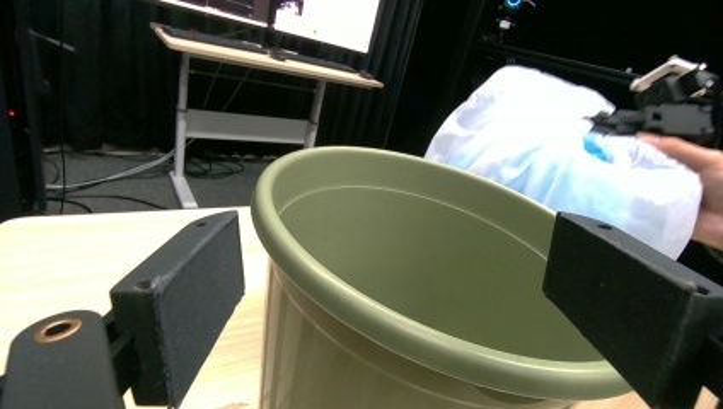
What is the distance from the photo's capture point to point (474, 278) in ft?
0.926

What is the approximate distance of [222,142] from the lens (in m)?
2.419

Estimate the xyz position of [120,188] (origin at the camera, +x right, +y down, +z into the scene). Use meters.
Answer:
(-1.213, -0.083, 1.849)

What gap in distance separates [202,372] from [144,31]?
2173mm

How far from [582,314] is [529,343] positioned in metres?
0.159

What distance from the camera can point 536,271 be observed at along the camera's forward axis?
0.831ft

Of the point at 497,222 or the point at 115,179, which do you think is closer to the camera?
the point at 497,222

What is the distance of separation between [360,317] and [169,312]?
70mm

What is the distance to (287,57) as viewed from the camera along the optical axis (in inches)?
75.78

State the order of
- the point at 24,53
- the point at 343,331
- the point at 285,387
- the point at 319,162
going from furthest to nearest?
the point at 24,53 > the point at 319,162 > the point at 285,387 > the point at 343,331

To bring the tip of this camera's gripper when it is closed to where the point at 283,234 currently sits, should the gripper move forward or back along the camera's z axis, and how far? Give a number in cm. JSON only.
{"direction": "forward", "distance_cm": 3.8}

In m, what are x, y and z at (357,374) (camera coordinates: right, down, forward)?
(-0.002, 0.066, 0.143)

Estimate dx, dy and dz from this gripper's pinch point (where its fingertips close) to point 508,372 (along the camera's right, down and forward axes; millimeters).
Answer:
(37, 46, 3)

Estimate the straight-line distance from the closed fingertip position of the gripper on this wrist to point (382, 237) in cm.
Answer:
18.1

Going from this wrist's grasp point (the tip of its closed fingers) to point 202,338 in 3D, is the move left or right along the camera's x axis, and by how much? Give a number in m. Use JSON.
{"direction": "left", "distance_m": 0.042}

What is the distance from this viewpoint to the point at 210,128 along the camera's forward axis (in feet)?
6.626

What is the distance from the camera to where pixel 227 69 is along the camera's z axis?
209.6 centimetres

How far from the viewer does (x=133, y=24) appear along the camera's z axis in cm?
188.9

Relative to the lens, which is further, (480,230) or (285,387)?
(480,230)

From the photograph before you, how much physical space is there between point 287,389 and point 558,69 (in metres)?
1.636

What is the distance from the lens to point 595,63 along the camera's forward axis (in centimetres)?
133.6

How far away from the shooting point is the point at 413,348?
118mm

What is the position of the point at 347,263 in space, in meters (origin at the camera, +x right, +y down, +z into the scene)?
(-0.011, 0.045, 0.285)

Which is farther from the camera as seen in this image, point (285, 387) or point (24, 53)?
point (24, 53)

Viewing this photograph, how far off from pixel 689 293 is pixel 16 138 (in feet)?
5.615

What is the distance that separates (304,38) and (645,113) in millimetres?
2106

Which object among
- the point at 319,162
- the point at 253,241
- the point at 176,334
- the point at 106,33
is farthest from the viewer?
the point at 106,33
